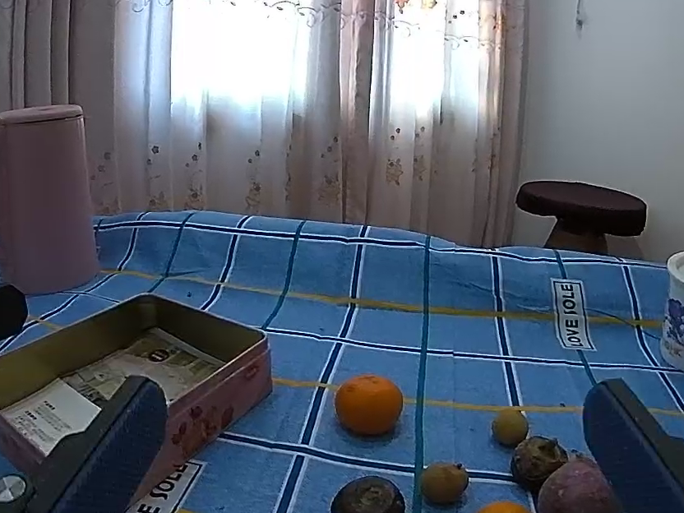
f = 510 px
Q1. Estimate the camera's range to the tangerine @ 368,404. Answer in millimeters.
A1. Maybe 330 mm.

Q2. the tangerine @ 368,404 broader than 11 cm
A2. No

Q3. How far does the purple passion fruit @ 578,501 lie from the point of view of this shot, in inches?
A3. I'd say 8.8 in.

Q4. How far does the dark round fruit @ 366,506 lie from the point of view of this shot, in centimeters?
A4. Roughly 24.4 cm.

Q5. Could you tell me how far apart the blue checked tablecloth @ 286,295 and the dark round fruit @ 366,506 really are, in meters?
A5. Best guess: 0.325 m.

